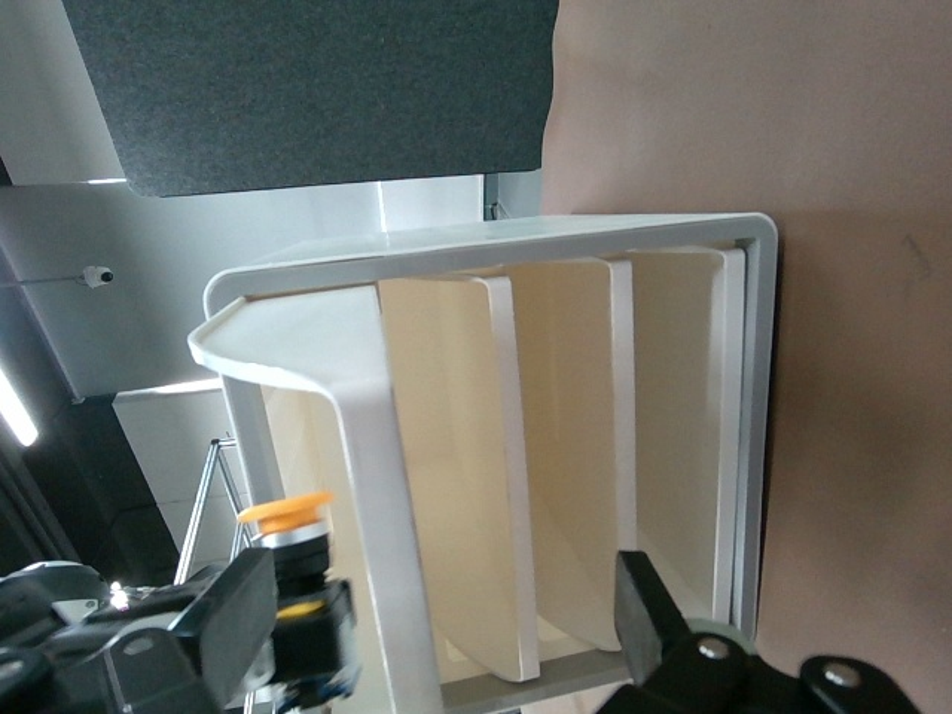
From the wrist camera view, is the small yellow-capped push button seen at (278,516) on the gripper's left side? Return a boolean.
True
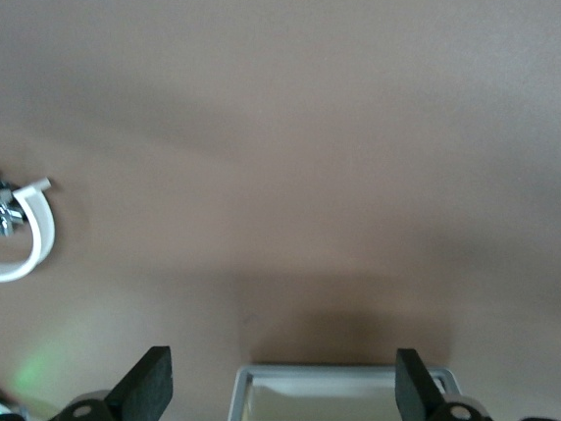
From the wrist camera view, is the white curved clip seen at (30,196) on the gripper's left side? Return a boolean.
True
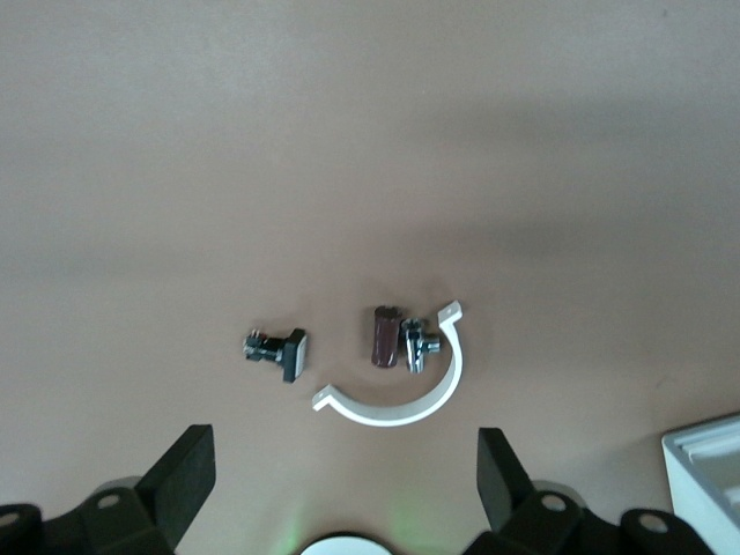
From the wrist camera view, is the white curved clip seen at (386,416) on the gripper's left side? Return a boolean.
False
